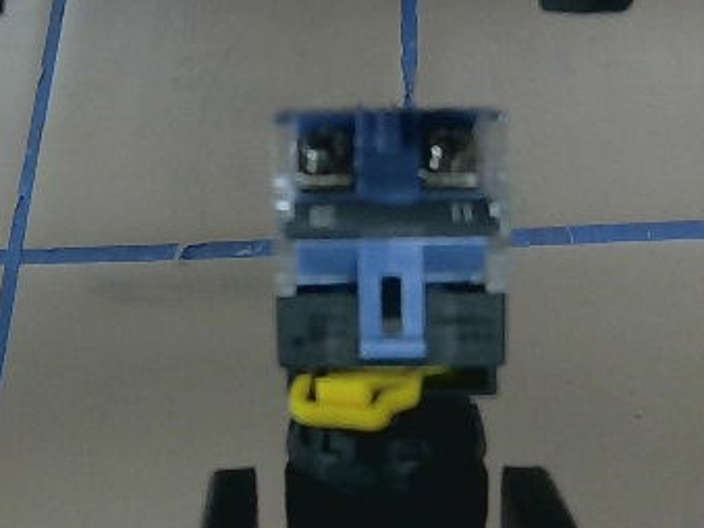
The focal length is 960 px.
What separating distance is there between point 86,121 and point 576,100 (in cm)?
29.7

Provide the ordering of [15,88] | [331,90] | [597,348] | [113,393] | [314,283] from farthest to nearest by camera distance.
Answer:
[15,88] > [331,90] > [113,393] > [597,348] > [314,283]

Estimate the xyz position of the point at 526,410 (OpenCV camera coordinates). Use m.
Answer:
(0.085, 0.071, 0.484)

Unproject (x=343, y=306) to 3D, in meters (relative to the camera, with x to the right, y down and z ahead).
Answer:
(-0.001, 0.006, 0.133)

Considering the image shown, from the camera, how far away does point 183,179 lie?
565 mm

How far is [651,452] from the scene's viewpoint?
0.47m

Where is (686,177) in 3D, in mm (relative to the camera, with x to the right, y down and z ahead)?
(173, -45, 506)

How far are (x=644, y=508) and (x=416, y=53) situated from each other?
0.899ft

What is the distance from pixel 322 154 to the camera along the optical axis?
0.13 metres

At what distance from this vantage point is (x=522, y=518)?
0.477 feet

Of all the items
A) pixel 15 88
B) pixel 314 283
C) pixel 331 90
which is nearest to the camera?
pixel 314 283

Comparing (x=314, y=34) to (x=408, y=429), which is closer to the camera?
(x=408, y=429)

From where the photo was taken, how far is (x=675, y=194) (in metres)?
0.51

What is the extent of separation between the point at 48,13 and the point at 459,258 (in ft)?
1.86

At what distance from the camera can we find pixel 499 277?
0.13 m

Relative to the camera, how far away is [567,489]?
46.9 cm

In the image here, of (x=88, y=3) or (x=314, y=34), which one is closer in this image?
(x=314, y=34)

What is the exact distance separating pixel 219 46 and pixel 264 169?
3.70 inches

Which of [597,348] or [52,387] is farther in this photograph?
[52,387]

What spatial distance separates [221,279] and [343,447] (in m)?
0.41

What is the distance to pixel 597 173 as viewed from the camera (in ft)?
1.69

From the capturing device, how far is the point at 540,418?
481 mm

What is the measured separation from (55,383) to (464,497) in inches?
17.50
